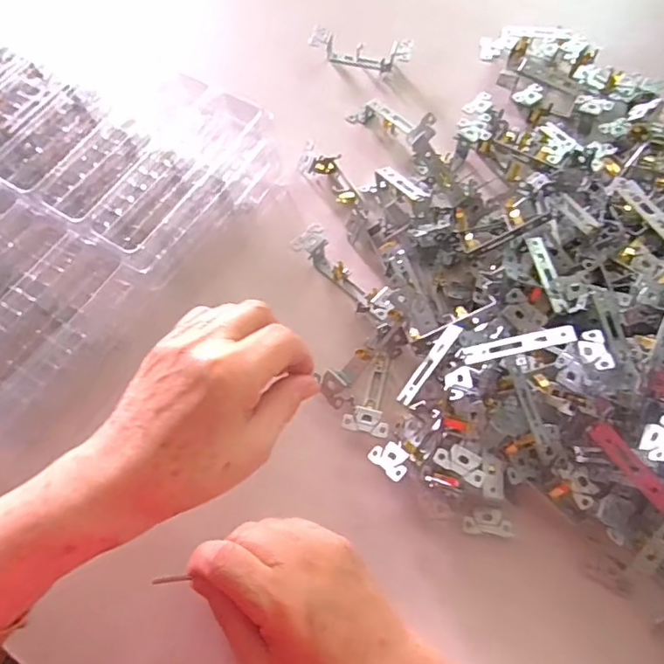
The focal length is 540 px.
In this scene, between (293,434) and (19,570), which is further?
(293,434)

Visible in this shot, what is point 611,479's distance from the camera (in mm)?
358

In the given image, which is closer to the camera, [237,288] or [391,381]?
[391,381]

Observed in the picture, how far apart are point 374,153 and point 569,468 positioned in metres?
0.334

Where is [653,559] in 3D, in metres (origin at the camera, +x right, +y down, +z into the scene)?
(0.196, 0.138, 0.328)

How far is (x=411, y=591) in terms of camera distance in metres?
0.362

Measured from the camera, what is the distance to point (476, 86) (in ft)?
1.863

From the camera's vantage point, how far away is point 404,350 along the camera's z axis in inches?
16.92

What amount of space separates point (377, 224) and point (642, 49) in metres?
0.369

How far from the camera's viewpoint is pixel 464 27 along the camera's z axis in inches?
23.93

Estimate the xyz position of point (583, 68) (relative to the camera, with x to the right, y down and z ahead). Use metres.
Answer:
(0.255, -0.267, 0.548)

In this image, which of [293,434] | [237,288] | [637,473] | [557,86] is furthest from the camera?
[557,86]

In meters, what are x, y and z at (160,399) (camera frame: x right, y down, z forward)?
(-0.085, 0.033, 0.267)

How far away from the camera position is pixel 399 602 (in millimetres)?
361

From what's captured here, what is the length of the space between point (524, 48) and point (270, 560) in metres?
0.553

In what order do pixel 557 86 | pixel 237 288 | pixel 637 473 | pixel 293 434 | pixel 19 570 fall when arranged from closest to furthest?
1. pixel 19 570
2. pixel 637 473
3. pixel 293 434
4. pixel 237 288
5. pixel 557 86

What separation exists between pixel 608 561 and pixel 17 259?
476 millimetres

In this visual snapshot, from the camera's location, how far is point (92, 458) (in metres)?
0.267

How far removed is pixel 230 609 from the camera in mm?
306

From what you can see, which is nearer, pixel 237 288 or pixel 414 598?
pixel 414 598

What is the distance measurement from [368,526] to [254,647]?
0.109 metres

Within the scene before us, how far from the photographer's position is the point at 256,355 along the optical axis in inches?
10.83

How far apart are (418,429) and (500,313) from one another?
0.341 ft
